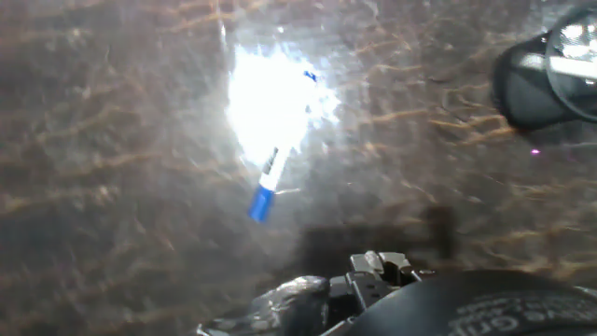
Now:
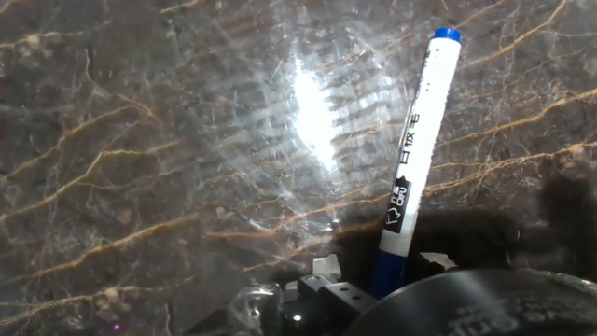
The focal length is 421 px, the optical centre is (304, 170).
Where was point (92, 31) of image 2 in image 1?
[113, 35]
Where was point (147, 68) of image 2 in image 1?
[143, 62]
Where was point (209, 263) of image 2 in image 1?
[163, 179]
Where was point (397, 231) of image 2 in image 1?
[267, 173]
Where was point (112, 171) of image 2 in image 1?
[113, 118]
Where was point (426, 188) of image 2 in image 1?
[290, 155]
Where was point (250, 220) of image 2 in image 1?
[190, 158]
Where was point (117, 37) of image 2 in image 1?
[127, 41]
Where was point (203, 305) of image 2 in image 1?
[156, 202]
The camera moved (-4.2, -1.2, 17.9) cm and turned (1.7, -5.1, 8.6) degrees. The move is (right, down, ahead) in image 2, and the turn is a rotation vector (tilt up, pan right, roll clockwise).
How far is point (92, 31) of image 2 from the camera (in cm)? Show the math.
In image 1: (113, 35)
Lens distortion: small
With the camera's turn undone = (113, 35) rotated by (-1.7, 5.1, -8.6) degrees = (142, 79)
Parallax in x = 142 - 92 = 50 px
Pixels from centre = 142 - 304 = -162 px
Depth = (focal length × move right - pixels from centre × move ahead) / parallax = (421 × (-4.2) - (-162) × 17.9) / 50 = (-1768.2 - (-2899.8)) / 50 = 1131.6 / 50 = 22.6 cm
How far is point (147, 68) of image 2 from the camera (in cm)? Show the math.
In image 1: (143, 62)
Lens distortion: small
With the camera's turn undone = (143, 62) rotated by (-1.7, 5.1, -8.6) degrees = (173, 100)
Parallax in y = 100 - 68 = 32 px
Pixels from centre = 100 - 170 = -70 px
Depth = (focal length × move down - pixels from centre × move ahead) / parallax = (421 × (-1.2) - (-70) × 17.9) / 32 = (-505.2 - (-1253)) / 32 = 747.8 / 32 = 23.4 cm
